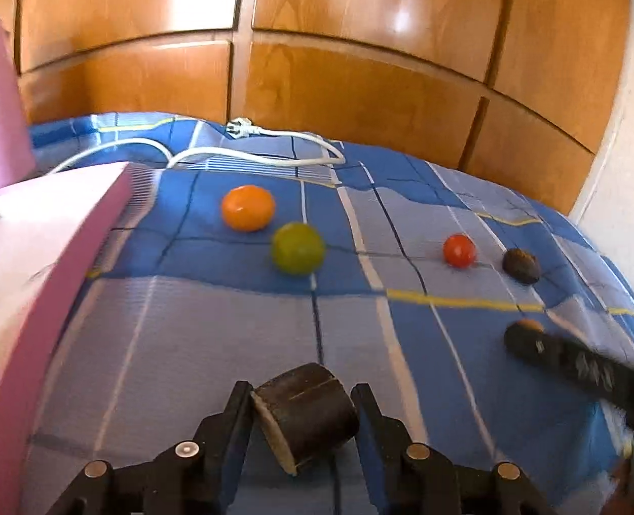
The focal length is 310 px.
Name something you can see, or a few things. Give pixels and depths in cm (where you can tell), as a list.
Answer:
- dark cut chunk (305, 417): 8.8 cm
- orange (248, 208): 21.1 cm
- pink box (45, 311): 10.1 cm
- green fruit (297, 249): 18.0 cm
- white cable (253, 154)

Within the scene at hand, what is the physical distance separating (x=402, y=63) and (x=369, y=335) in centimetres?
41.9

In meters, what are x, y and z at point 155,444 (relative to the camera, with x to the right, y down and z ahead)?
(-0.062, 0.069, 0.090)

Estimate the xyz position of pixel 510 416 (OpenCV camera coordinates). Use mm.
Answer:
(107, 80, 128)

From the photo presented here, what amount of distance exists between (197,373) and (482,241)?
11.35 inches

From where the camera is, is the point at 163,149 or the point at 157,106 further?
the point at 157,106

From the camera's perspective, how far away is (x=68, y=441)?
0.077 metres

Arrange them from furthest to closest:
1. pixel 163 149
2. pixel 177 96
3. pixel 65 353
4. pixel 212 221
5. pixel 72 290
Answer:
1. pixel 177 96
2. pixel 163 149
3. pixel 212 221
4. pixel 72 290
5. pixel 65 353

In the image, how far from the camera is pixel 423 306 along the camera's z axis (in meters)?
0.190

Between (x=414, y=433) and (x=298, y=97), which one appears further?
(x=298, y=97)

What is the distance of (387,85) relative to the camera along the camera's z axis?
410 millimetres

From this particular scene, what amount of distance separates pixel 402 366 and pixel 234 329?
0.087 m

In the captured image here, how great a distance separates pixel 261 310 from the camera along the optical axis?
16.1 centimetres

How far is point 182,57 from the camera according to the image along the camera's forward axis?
1.119 feet

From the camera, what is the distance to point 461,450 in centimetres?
11.0

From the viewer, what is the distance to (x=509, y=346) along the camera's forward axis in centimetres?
16.7

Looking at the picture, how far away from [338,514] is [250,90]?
18.36 inches

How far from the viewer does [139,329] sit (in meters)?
0.134
